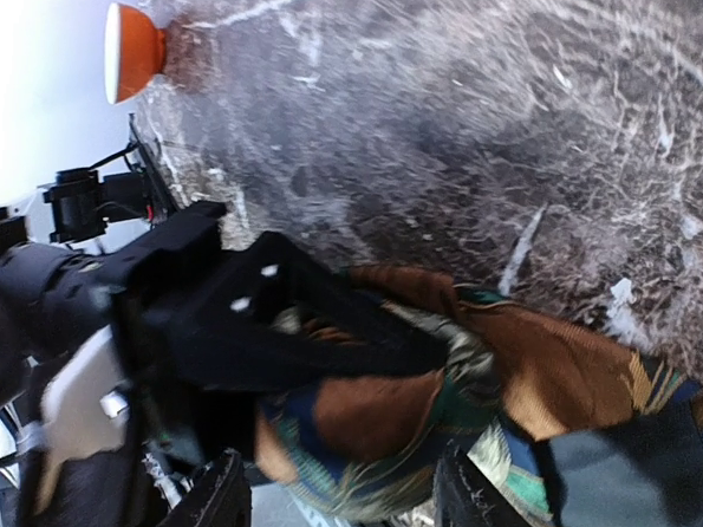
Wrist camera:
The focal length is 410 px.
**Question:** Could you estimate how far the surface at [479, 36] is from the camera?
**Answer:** Roughly 10.4cm.

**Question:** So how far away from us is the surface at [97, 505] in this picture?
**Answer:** It's about 6.8cm away.

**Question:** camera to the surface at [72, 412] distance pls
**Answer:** The surface at [72, 412] sits about 8.8cm away.

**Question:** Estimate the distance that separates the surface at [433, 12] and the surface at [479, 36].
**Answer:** It comes to 2.1cm.

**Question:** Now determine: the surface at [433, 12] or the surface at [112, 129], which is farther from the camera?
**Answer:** The surface at [112, 129] sits farther back.

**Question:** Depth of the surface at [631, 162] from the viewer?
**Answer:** I'd say 8.0cm.

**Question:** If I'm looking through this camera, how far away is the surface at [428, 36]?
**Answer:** 11.8cm, roughly.

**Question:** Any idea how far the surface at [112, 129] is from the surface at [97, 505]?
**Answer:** Estimated: 69.4cm.

